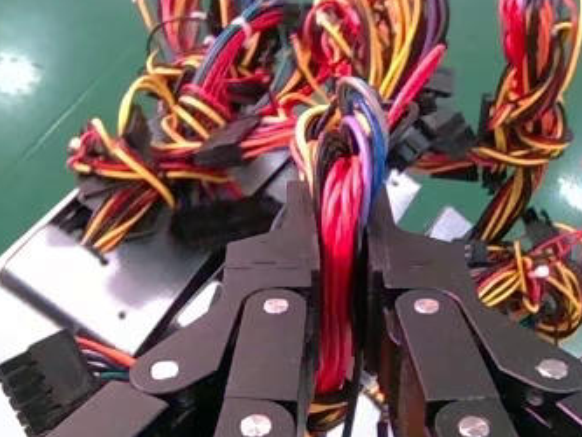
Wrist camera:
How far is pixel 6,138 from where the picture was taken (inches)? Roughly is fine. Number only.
57
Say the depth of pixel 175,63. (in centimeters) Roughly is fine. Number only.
35
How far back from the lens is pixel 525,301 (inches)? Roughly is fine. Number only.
13
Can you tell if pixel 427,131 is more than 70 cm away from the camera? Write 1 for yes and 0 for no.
0
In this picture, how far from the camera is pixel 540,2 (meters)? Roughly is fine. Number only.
0.27
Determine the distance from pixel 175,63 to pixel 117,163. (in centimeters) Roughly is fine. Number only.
7
